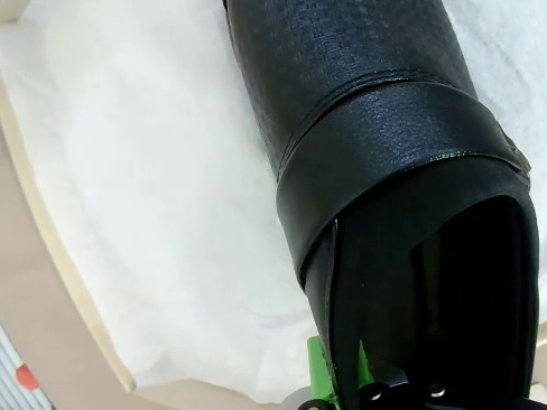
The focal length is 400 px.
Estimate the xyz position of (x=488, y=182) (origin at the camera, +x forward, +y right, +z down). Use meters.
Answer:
(0.088, 0.051, -0.006)

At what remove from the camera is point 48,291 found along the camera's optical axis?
361 millimetres

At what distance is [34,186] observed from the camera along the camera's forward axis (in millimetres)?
328

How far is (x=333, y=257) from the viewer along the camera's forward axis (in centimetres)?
9.4

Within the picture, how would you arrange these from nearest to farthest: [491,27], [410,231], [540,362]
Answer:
[410,231]
[491,27]
[540,362]

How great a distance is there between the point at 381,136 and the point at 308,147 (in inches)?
0.84

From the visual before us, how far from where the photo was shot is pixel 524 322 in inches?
4.25

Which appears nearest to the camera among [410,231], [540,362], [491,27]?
[410,231]

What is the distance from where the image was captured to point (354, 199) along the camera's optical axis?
0.092 m

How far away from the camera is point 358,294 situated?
9.3cm

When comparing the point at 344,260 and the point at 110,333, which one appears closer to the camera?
the point at 344,260

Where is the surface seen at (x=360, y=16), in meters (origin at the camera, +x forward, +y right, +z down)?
(0.120, 0.027, -0.062)

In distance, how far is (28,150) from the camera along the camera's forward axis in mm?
313

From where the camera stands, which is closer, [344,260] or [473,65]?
[344,260]

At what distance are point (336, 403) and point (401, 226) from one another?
0.054 meters

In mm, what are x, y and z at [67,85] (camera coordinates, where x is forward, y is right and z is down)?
(280, -160, -94)

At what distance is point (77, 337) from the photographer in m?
0.376

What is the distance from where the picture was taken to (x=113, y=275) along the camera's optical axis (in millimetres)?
316

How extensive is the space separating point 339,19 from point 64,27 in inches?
9.27

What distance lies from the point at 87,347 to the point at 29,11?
32.6cm

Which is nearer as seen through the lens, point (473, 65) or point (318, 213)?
point (318, 213)

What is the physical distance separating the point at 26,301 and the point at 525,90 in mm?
471
